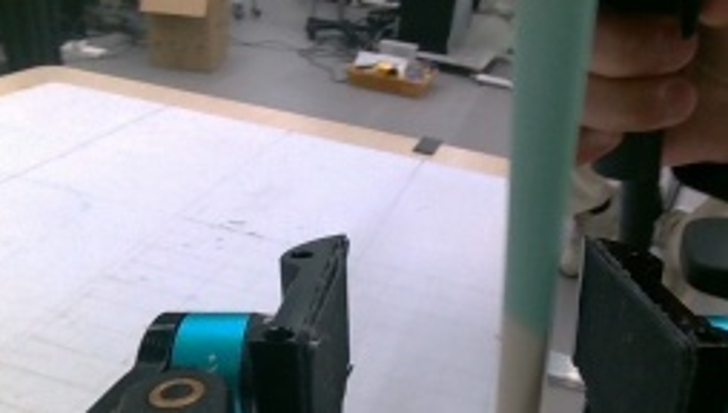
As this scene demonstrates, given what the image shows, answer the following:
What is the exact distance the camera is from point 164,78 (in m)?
2.760

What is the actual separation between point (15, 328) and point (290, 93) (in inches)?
99.91

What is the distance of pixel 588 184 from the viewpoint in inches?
58.49

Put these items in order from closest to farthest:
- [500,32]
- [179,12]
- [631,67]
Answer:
1. [631,67]
2. [179,12]
3. [500,32]

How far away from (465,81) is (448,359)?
3.108 metres

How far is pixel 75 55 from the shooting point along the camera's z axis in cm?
291.6

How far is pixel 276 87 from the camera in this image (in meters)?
2.839

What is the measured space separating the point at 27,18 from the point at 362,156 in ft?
3.485

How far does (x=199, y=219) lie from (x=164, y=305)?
0.319 ft

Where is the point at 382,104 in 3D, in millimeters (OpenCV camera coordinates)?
(88, -443, 2787)

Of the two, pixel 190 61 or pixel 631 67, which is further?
pixel 190 61

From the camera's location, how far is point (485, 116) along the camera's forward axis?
2.796 metres

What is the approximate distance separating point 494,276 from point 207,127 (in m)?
0.306

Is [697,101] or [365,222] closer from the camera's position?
[697,101]

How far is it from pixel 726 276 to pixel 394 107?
8.039 feet

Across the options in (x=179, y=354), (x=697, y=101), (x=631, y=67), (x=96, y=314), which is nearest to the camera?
(x=179, y=354)

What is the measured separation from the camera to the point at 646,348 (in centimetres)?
7.8

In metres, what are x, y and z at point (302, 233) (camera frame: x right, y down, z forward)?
(-0.040, 0.019, 0.415)

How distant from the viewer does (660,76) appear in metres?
0.202

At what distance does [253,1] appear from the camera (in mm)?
4076

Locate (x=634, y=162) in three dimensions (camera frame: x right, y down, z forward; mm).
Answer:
(100, -16, 225)

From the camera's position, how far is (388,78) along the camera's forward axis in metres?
2.846

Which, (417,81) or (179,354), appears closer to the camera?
(179,354)
